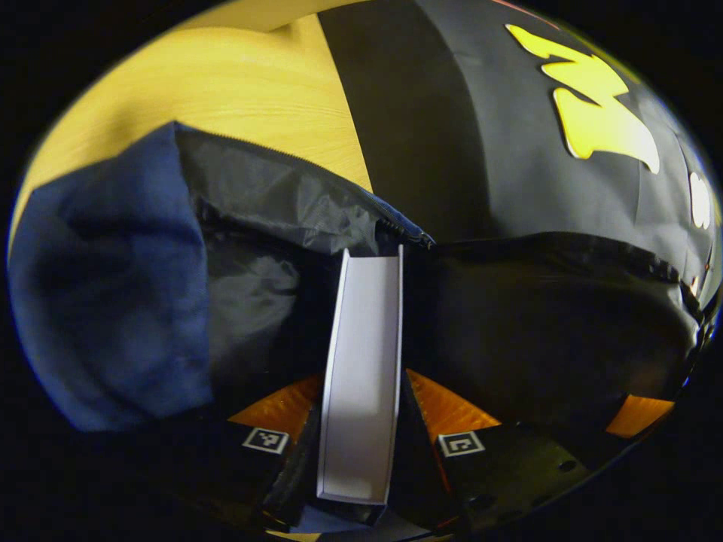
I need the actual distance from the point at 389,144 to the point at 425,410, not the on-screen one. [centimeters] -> Approximately 35.7 cm
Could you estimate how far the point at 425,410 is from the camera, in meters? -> Approximately 0.089 m
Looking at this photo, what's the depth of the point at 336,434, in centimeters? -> Approximately 8.7 cm
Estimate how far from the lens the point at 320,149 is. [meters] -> Approximately 0.254 m
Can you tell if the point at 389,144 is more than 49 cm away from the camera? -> No
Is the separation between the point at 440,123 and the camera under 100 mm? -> No
